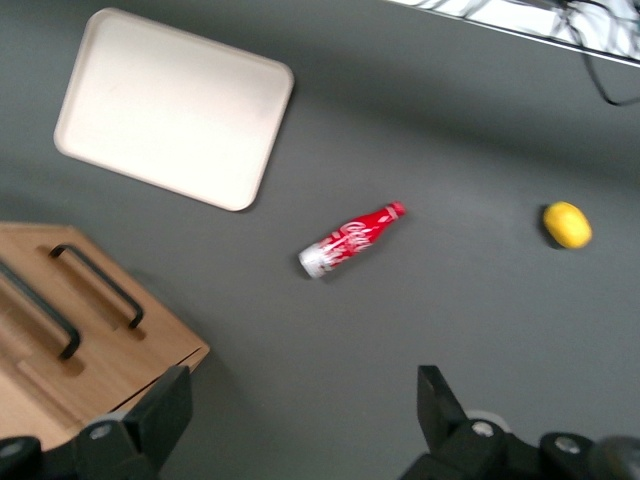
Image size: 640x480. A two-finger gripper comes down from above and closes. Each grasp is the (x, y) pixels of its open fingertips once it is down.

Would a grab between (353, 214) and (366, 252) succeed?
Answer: Yes

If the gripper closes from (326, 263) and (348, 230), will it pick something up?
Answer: No

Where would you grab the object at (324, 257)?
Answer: [[342, 219], [365, 254]]

